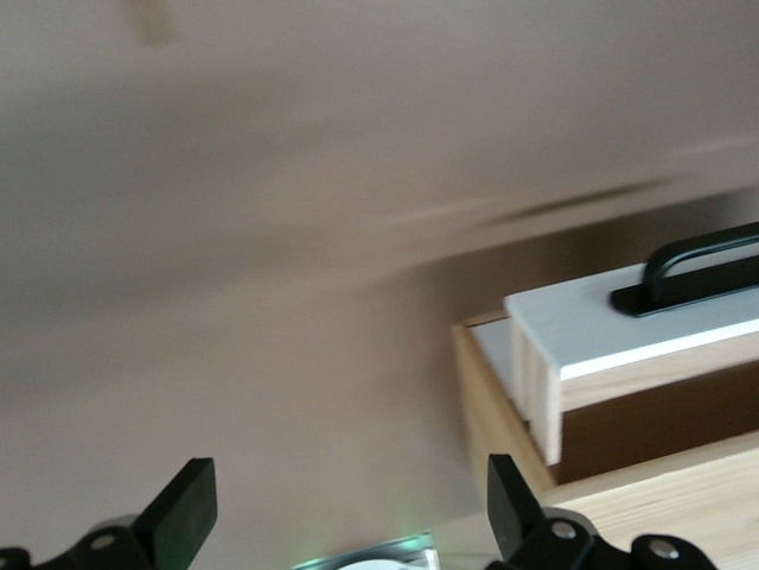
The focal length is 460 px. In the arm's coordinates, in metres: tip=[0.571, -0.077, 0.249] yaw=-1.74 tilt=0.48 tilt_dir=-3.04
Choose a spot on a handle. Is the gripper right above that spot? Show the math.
Handle: at (657, 293)
Going straight down, the gripper lands at: (327, 209)
Offset right in the picture ≈ 0.190 m
Offset up in the picture ≈ -0.008 m
Picture right, in the arm's axes = (cos(yaw), sin(yaw)) = (cos(-1.74), sin(-1.74)) = (-0.168, -0.986)
Picture up, in the arm's axes = (-sin(yaw), cos(yaw)) = (0.986, -0.168)
Move = offset right × picture right + offset up × picture up = 0.190 × (-0.168, -0.986) + (-0.008) × (0.986, -0.168) = (-0.040, -0.186) m
Target = tip + move = (0.571, -0.077) + (-0.040, -0.186) = (0.531, -0.263) m
Length of the move = √((-0.040)² + (-0.186)²) = 0.190 m
Lined up (within 0.02 m)? 0.190 ≥ 0.02, so no
